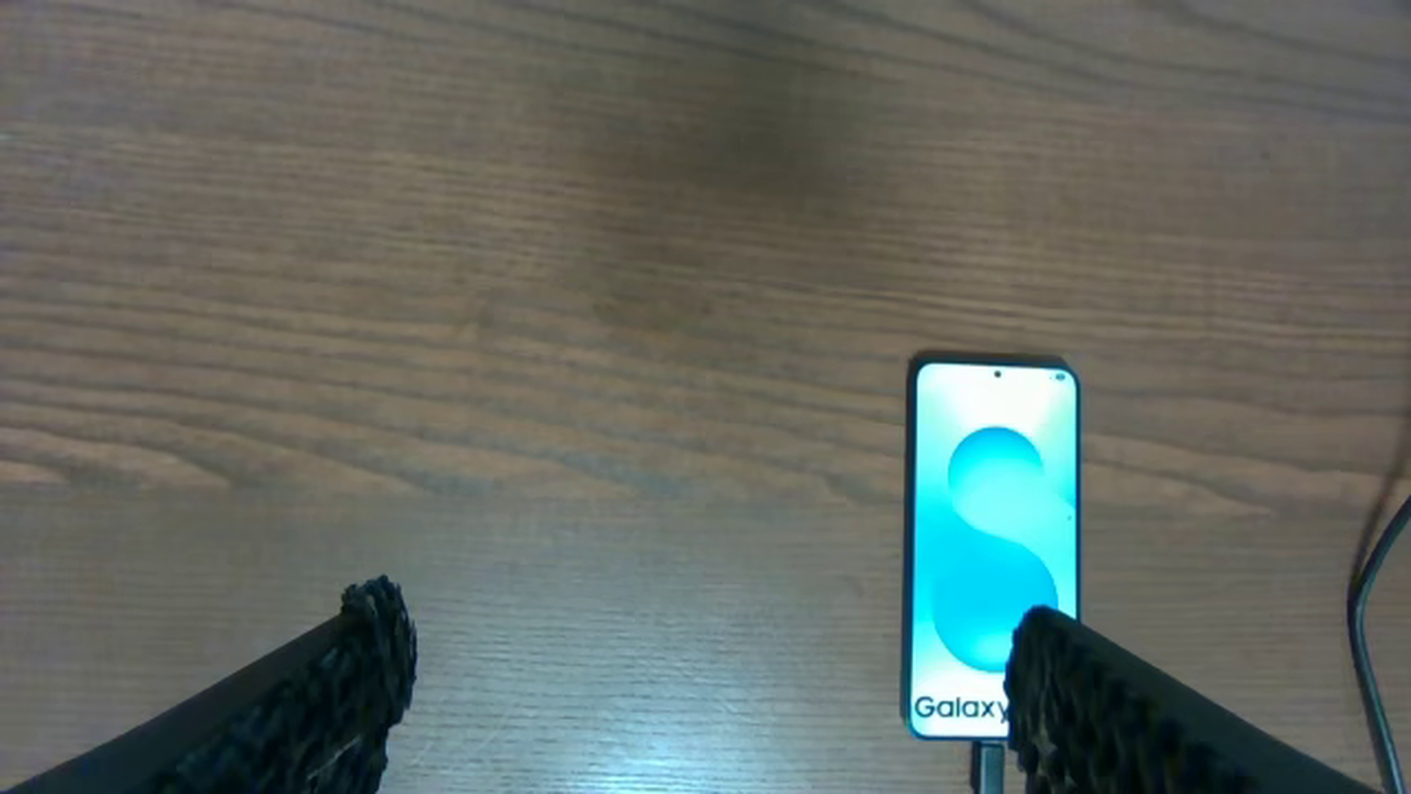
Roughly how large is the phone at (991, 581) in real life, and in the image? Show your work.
True size ≈ 15.9 cm
Edge pixels: (988, 738), (996, 356)
Apparent size = sqrt((996 - 988)^2 + (738 - 356)^2) = 382 px
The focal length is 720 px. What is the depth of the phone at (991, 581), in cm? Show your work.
Depth = focal length * true size / apparent size = 720 * 15.9 / 382 = 30.0 cm
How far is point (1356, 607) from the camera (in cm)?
32.2
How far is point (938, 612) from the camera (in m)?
0.297
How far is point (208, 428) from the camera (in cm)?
28.0
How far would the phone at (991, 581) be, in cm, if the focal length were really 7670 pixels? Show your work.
Depth = focal length * true size / apparent size = 7670 * 15.9 / 382 = 319.2 cm
